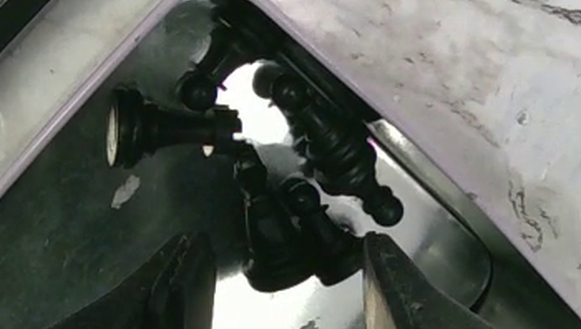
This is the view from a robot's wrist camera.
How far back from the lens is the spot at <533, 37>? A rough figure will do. about 18cm
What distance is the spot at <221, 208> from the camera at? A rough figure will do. about 17cm
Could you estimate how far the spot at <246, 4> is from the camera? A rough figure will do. about 16cm
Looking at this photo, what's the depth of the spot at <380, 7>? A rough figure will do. about 17cm
